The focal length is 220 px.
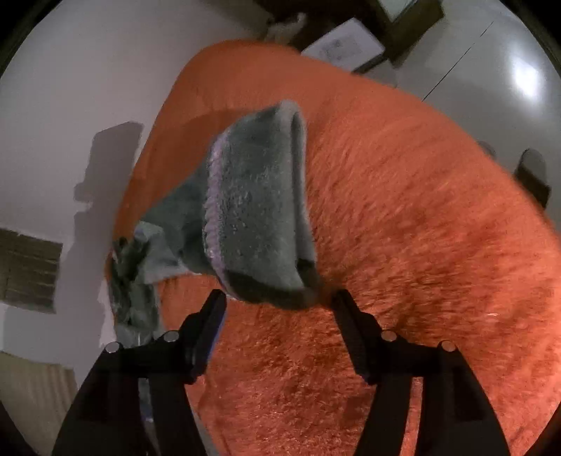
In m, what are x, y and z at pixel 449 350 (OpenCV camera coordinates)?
(0.067, 0.045, 0.057)

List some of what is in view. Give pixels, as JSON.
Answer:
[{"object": "sleeve cuff", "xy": [259, 207]}, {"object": "orange rug", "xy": [421, 246]}]

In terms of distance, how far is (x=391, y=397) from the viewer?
0.150 feet

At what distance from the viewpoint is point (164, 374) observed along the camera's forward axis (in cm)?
5.7

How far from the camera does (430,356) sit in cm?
6.0

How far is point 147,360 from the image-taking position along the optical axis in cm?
6.1

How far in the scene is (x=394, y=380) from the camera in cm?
5.2

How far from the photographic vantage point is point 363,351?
73 mm

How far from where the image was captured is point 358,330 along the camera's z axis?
8.2cm

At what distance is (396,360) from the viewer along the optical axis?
0.06m
